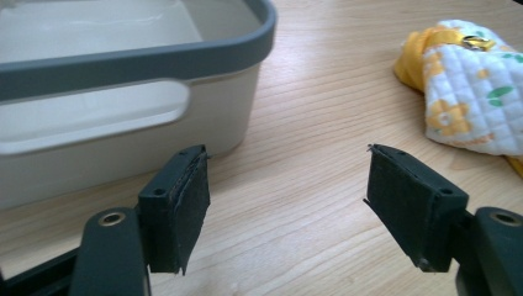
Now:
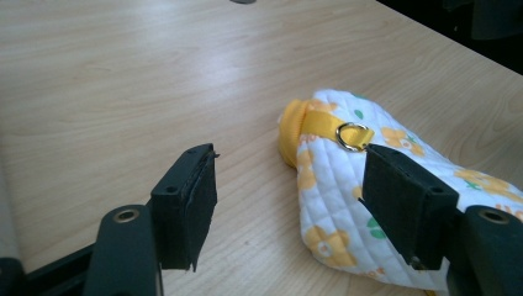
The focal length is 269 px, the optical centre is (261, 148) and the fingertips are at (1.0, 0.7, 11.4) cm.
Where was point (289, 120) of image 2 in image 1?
[412, 42]
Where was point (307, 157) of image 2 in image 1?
[435, 57]
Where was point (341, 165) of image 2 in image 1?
[468, 57]
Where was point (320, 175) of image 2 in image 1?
[448, 66]
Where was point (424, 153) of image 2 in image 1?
out of view
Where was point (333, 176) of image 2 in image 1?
[461, 65]
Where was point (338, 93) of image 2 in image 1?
[461, 21]
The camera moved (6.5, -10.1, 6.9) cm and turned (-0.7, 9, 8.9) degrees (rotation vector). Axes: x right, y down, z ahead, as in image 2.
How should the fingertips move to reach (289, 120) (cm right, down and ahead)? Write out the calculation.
Same point in image 1: (412, 42)
Lens distortion: small
Without the rotation = (412, 42) rotated by (0.7, -9, -8.9) degrees = (345, 28)
Disparity in y = 28 - 120 = -92 px
Pixels from centre = 28 - 148 = -120 px
Depth = (focal length · move down - pixels from centre · move ahead) / disparity = (269 · (-10.1) - (-120) · 6.9) / (-92) = (-2716.9 - (-828)) / (-92) = -1888.9 / (-92) = 20.5 cm
Right of the camera = (x - centre x) · depth / focal length = (289 - 261) · 20.5 / 269 = 2.1 cm
Down from the camera = (y - centre y) · depth / focal length = (120 - 148) · 20.5 / 269 = -2.1 cm
From the fingertips = (right, down, depth) - fingertips = (2.1, -2.1, 20.5) - (1.0, 0.7, 11.4) = (1.1, -2.8, 9.1) cm
Between the fingers? no
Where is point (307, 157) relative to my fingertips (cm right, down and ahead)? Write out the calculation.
Same point in image 1: (435, 57)
Lens distortion: small
Without the rotation = (435, 57) rotated by (0.7, -9, -8.9) degrees = (366, 40)
Disparity in y = 40 - 157 = -117 px
Pixels from centre = 40 - 148 = -108 px
Depth = (focal length · move down - pixels from centre · move ahead) / disparity = (269 · (-10.1) - (-108) · 6.9) / (-117) = (-2716.9 - (-745.2)) / (-117) = -1971.7 / (-117) = 16.9 cm
Right of the camera = (x - centre x) · depth / focal length = (307 - 261) · 16.9 / 269 = 2.9 cm
Down from the camera = (y - centre y) · depth / focal length = (157 - 148) · 16.9 / 269 = 0.6 cm
From the fingertips = (right, down, depth) - fingertips = (2.9, 0.6, 16.9) - (1.0, 0.7, 11.4) = (1.9, -0.1, 5.5) cm
Between the fingers? no
